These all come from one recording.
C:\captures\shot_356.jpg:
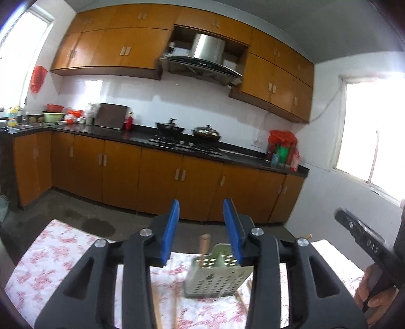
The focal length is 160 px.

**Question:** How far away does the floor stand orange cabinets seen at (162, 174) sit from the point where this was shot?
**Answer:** 1.35 meters

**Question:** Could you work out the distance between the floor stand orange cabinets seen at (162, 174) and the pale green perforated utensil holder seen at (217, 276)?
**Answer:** 1.19 meters

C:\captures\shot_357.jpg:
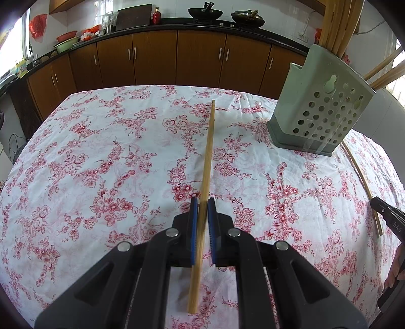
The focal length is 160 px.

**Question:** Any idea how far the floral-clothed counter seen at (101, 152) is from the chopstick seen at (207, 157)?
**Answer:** 0.12 meters

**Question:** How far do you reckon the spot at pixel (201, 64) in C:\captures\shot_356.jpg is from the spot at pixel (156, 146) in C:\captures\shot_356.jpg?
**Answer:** 0.89 meters

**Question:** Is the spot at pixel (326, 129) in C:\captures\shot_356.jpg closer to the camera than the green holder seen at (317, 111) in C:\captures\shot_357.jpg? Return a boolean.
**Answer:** false

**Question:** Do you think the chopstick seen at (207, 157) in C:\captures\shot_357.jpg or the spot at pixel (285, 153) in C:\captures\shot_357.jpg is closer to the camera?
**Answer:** the chopstick seen at (207, 157) in C:\captures\shot_357.jpg

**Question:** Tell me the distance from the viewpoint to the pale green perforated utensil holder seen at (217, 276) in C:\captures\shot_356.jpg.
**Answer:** 0.23 meters

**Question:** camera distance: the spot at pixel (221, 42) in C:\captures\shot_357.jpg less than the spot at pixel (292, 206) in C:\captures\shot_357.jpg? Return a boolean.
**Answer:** false

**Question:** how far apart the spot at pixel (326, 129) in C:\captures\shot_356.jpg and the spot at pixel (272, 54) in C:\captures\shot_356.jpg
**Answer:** 1.11 meters

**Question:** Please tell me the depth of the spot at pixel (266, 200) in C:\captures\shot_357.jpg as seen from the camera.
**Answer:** 0.14 meters

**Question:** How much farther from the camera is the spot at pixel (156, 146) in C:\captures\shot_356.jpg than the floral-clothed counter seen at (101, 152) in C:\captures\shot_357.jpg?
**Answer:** 1.12 meters

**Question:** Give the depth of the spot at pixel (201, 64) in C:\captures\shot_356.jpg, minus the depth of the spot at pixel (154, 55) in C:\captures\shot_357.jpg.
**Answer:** 0.28 meters

